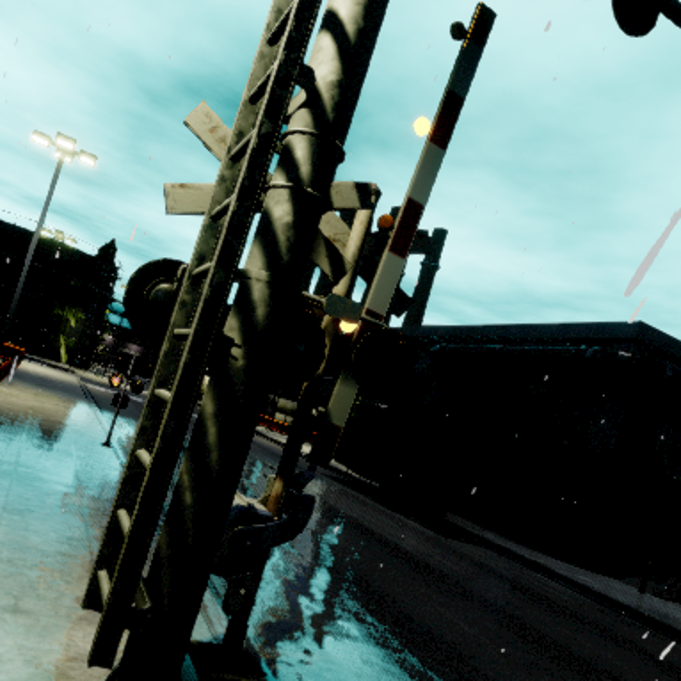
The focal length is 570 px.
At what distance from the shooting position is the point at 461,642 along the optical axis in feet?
32.6

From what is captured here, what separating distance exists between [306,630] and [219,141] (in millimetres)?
6726

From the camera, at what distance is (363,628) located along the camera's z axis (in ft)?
29.2

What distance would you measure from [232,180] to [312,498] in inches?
119

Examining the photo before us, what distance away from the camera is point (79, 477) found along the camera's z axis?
11191 millimetres

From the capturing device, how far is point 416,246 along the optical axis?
6.57 meters

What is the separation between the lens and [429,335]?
127 ft

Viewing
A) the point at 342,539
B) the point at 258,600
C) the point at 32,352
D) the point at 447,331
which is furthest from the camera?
the point at 32,352

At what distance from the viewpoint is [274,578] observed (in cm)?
985

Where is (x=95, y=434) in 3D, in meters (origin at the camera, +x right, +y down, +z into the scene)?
(-8.08, 3.09, 17.49)

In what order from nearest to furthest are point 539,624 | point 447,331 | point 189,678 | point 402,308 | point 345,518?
point 189,678 → point 402,308 → point 539,624 → point 345,518 → point 447,331

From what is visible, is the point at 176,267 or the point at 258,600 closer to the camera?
the point at 176,267

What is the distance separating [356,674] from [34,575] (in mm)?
4192

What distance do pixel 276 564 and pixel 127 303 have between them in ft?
26.3

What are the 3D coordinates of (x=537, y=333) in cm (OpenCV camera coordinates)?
(970, -23, 3082)

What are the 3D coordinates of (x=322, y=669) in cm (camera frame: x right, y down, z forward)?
(-25, 413, 688)

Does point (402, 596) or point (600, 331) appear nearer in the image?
point (402, 596)

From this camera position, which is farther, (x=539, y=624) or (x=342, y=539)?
(x=342, y=539)

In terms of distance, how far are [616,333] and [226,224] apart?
2658 centimetres

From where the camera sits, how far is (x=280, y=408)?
64113mm

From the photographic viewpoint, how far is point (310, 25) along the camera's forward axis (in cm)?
386

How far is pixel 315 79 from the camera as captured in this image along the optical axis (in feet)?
13.1

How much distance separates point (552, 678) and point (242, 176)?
392 inches
